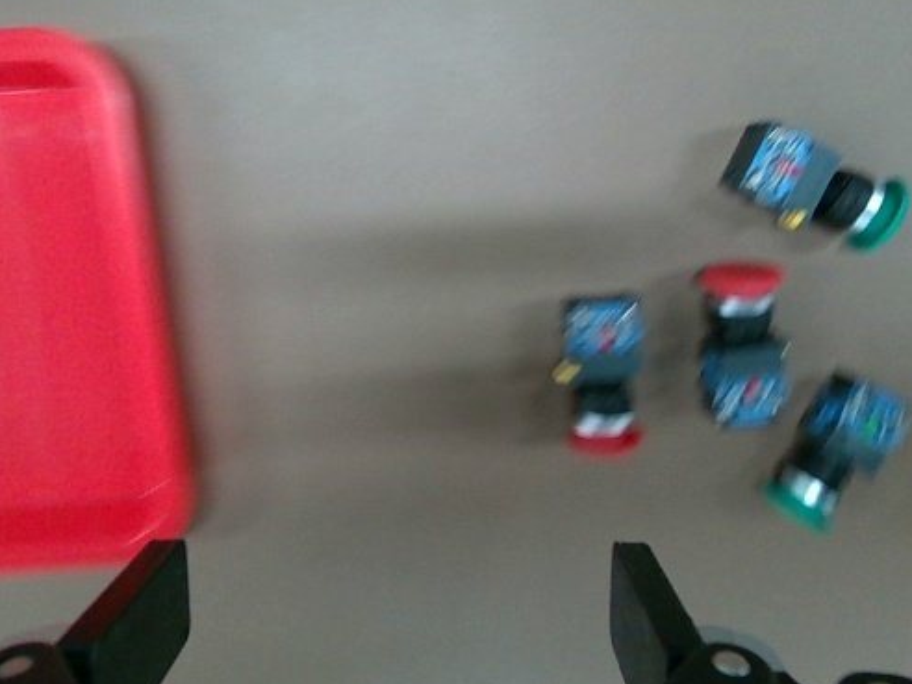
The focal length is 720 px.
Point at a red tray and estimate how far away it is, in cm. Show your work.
Position in the image: (19, 430)
Endpoints: (20, 30), (20, 568)
Size in pixels = 568 - 30 = 538 px
Real size ≈ 26.8 cm
Distance from the camera = focal length · real size / size in pixels = 720 · 26.8 / 538 = 35.9 cm
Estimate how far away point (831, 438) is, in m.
0.37
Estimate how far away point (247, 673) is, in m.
0.41
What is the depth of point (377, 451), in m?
0.39
